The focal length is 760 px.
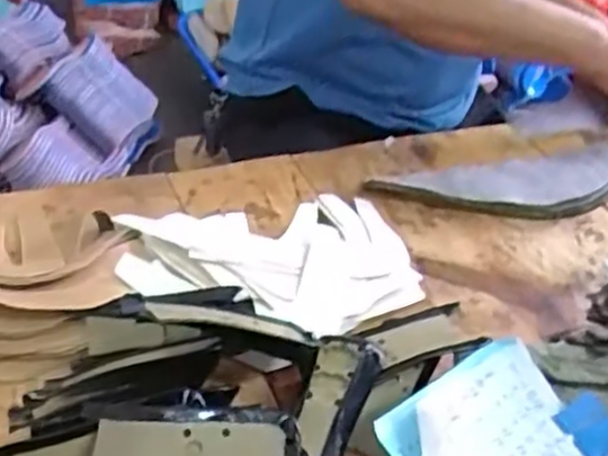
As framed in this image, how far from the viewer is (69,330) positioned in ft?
1.529

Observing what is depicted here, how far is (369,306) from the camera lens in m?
0.536

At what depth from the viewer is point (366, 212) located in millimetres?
643

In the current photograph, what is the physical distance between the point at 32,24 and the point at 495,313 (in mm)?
1464

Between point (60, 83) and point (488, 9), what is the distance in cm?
118.6

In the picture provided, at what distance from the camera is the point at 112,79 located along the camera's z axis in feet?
5.874

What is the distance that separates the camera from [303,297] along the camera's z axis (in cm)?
51.0

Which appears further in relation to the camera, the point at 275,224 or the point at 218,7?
the point at 218,7

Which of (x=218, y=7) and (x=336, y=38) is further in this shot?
(x=218, y=7)

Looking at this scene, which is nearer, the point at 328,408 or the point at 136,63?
the point at 328,408

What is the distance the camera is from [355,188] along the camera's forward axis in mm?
691

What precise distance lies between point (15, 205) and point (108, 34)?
198.6 centimetres

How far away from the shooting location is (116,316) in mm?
476

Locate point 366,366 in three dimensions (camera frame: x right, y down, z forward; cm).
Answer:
(3.8, 8.5, 46.8)

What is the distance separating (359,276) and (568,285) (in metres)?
0.194

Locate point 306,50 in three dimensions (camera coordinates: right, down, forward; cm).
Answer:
(0.3, -21.7, 92.7)

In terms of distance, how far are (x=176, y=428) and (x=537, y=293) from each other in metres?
0.341

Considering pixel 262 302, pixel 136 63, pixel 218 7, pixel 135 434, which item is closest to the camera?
pixel 135 434

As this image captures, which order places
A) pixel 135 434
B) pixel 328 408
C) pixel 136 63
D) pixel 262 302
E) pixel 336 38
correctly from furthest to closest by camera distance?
pixel 136 63, pixel 336 38, pixel 262 302, pixel 328 408, pixel 135 434

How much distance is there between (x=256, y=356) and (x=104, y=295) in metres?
0.109

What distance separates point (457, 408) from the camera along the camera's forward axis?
46.4 cm

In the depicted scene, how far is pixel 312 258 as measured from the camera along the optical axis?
546 mm

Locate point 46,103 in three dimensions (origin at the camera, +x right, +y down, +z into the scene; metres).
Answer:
(-0.578, -0.281, 1.670)
